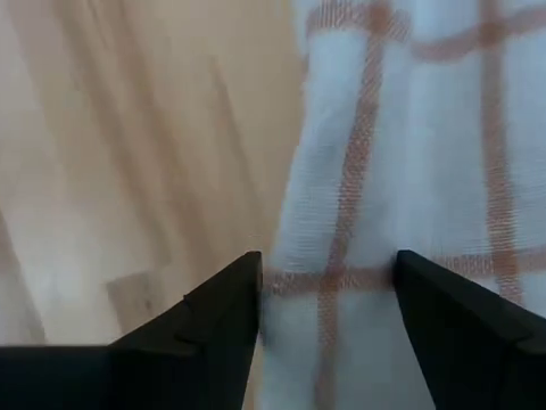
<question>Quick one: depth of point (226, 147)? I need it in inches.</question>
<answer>About 5.9 in from the camera.</answer>
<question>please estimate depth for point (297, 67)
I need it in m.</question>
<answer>It's roughly 0.136 m from the lens.</answer>
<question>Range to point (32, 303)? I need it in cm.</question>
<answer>Close to 19.4 cm.</answer>
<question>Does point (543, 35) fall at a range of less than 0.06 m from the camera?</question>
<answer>no</answer>
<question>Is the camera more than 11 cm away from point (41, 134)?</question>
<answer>yes</answer>
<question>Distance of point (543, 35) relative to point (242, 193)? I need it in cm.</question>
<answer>The distance is about 11.3 cm.</answer>
